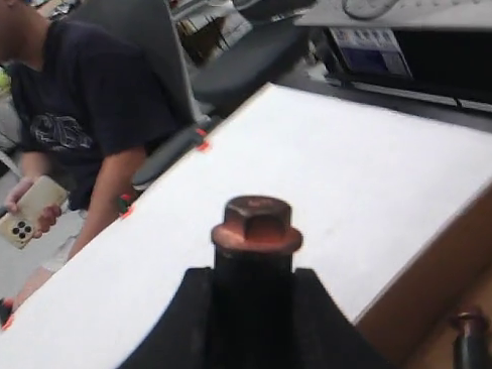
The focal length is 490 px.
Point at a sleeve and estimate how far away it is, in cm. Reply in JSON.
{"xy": [130, 114], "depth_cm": 90.3}
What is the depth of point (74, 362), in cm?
47.8
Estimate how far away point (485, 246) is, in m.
0.294
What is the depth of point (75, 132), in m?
0.989
